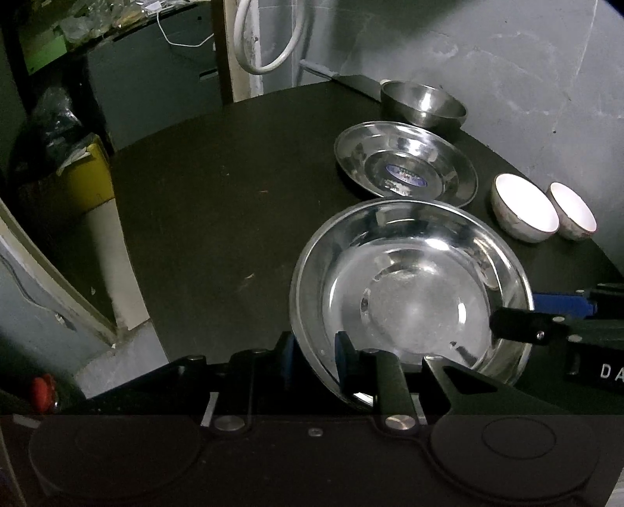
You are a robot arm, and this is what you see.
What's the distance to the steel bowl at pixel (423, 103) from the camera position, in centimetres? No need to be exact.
Its depth is about 36 cm.
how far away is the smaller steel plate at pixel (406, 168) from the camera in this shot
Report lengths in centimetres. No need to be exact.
Somewhere near 31 cm.
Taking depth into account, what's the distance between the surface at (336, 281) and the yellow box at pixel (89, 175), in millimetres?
It comes to 1554 mm.
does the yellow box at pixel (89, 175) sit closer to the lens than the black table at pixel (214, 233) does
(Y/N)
N
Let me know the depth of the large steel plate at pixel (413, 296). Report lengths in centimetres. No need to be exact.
It's roughly 20 cm from the lens.
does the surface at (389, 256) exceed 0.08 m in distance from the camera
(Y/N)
Y
